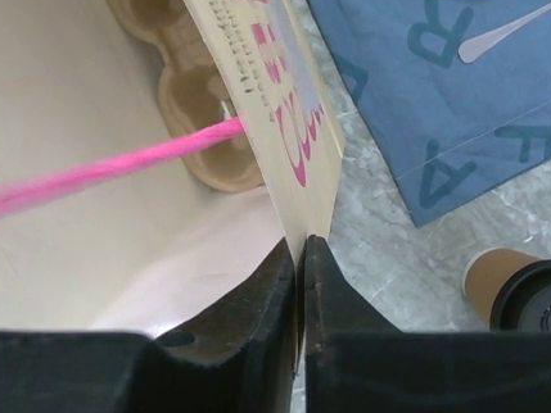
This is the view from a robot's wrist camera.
Prompt: left or right for the blue cloth at (457, 127)
Answer in JSON.
Response: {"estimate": "right"}

Prompt: The blue cloth at (457, 127) — how far ahead of the fingertips along the approach axis? Answer in inches. Answer in JSON.
Response: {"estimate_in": 9}

